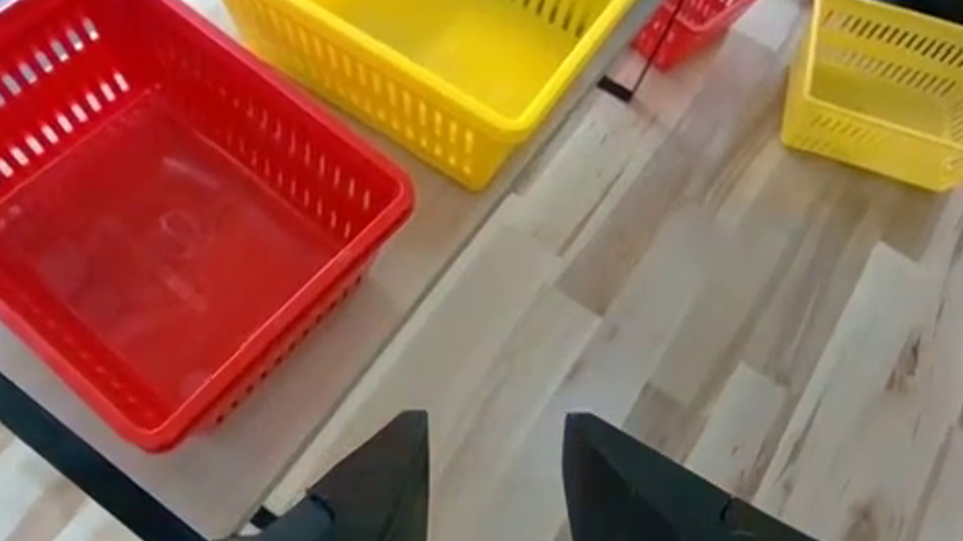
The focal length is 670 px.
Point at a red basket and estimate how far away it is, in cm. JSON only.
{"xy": [157, 208], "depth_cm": 26.9}
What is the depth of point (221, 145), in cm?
27.9
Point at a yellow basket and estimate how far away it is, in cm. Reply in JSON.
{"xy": [906, 99], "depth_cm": 52.3}
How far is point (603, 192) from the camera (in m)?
0.473
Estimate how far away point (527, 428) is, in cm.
40.5
